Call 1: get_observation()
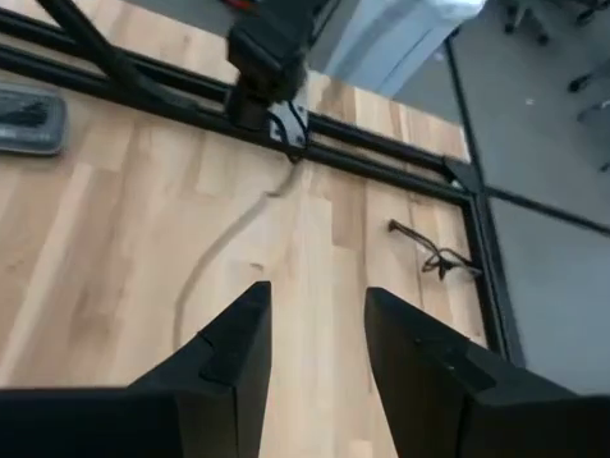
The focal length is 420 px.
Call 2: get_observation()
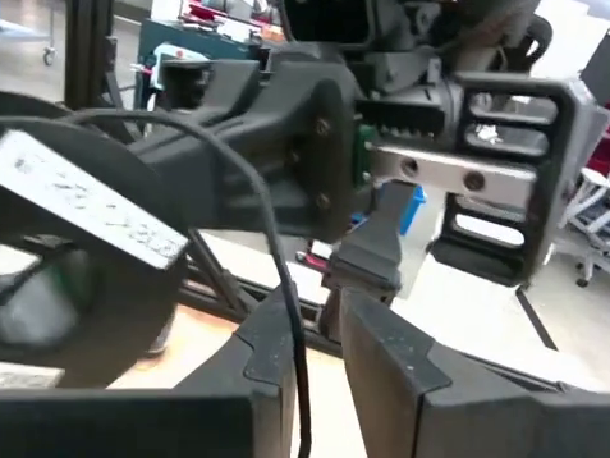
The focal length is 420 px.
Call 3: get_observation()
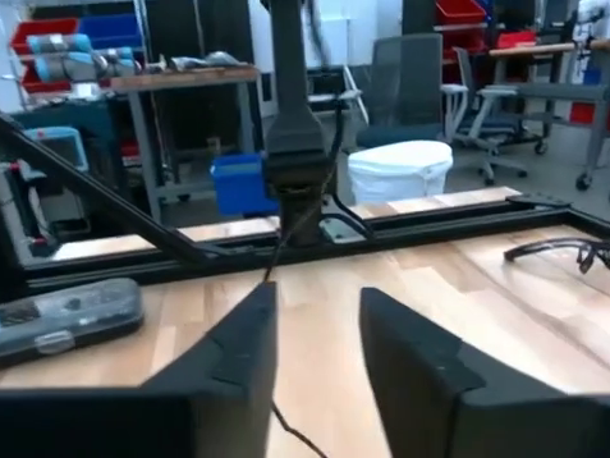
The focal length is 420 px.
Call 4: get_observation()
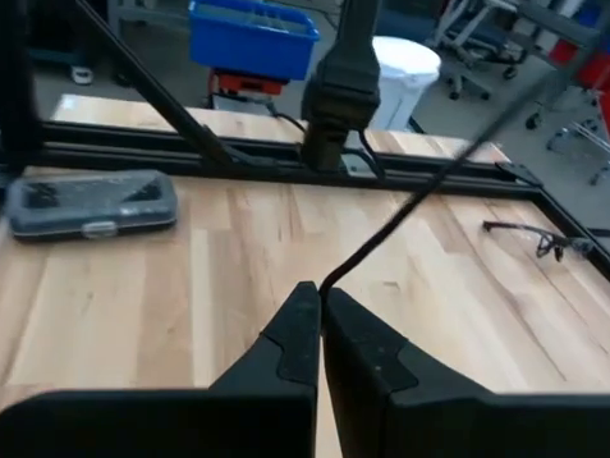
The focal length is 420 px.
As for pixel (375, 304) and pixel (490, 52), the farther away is pixel (490, 52).
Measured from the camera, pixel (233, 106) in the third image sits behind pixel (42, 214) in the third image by 0.84 metres.
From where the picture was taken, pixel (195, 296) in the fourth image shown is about 0.38 metres away.
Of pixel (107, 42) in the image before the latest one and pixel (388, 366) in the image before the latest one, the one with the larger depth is pixel (107, 42) in the image before the latest one.
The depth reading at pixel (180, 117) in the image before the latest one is 3.10 metres.
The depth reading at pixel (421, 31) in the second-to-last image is 4.12 metres.
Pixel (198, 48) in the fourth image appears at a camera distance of 1.73 metres.
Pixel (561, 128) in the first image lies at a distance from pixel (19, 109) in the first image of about 2.95 metres.
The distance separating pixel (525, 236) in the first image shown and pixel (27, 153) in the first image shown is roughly 2.05 metres.
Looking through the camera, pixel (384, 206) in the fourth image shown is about 0.56 metres away.
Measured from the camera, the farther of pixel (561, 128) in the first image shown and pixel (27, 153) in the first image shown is pixel (561, 128) in the first image shown.
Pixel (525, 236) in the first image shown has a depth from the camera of 1.98 metres.
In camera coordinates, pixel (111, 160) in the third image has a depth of 2.15 metres.
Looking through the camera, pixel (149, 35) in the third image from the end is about 2.10 metres away.
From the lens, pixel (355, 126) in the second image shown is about 0.12 metres away.
